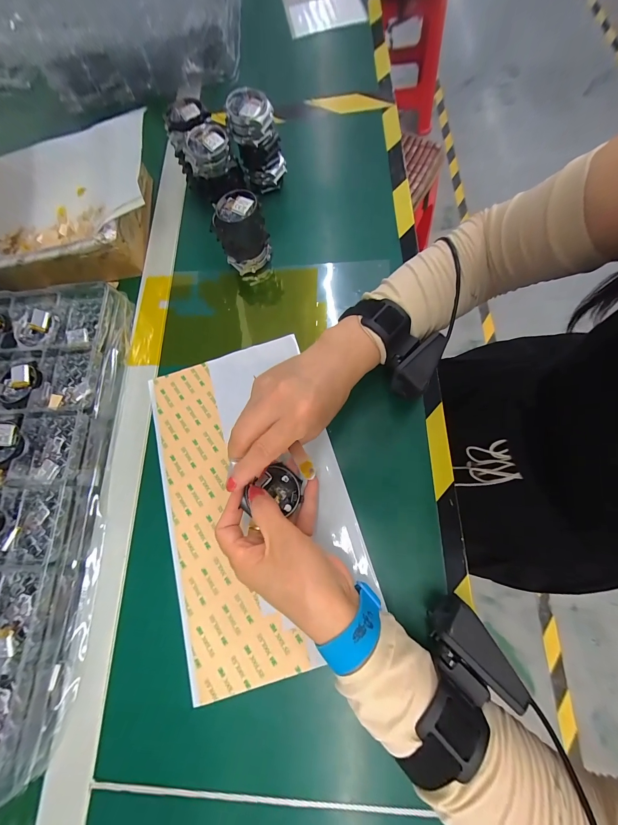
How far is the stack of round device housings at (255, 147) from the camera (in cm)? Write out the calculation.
Edge pixels: (242, 87), (267, 193)
Real span ≈ 13.1 cm
Span in the image = √((267 − 242)² + (193 − 87)²) = 109 px
Focal length ≈ 310 px
Distance = focal length × real span / span in the image = 310 × 13.1 / 109 = 37.3 cm
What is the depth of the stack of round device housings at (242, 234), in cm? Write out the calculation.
Edge pixels: (228, 192), (255, 276)
Real span ≈ 9.9 cm
Span in the image = √((255 − 228)² + (276 − 192)²) = 88 px
Distance = focal length × real span / span in the image = 310 × 9.9 / 88 = 34.9 cm
